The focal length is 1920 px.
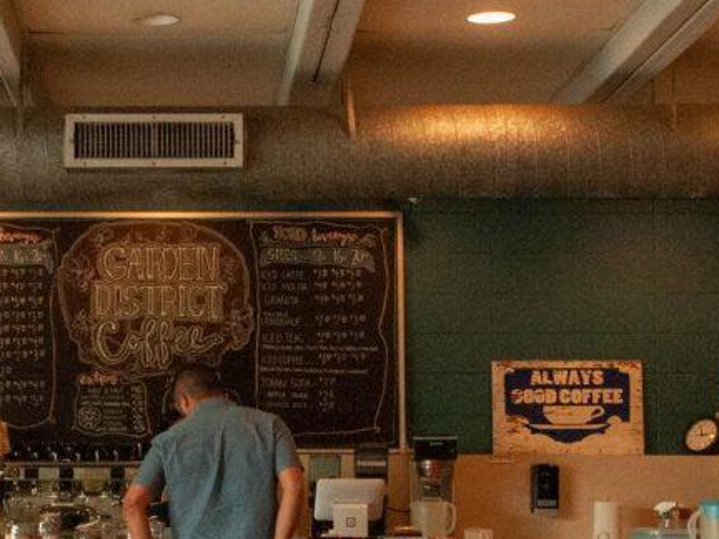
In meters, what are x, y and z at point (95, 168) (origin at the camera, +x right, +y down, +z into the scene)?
(-1.06, -0.41, 7.72)

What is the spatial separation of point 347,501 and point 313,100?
1.87 meters

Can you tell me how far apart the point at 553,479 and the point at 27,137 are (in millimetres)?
2915

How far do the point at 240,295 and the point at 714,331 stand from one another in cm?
220

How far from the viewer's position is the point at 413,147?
7.81 meters

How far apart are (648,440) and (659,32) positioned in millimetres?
2349

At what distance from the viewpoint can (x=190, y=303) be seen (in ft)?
29.3

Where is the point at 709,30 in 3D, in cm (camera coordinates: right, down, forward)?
(141, -97, 810)

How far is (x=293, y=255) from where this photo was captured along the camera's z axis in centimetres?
901

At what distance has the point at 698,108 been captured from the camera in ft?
26.3

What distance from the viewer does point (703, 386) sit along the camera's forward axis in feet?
29.9

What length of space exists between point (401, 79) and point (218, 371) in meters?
1.58

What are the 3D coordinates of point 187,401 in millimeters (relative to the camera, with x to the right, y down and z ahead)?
(-664, 511, 7407)

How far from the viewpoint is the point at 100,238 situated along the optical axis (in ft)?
29.4

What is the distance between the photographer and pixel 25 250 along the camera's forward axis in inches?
351

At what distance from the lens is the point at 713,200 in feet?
30.3

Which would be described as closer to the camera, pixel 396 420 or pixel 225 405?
pixel 225 405

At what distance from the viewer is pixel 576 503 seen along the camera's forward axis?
29.5 feet

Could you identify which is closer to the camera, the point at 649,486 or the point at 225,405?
the point at 225,405

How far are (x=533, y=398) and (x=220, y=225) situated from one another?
1656 mm
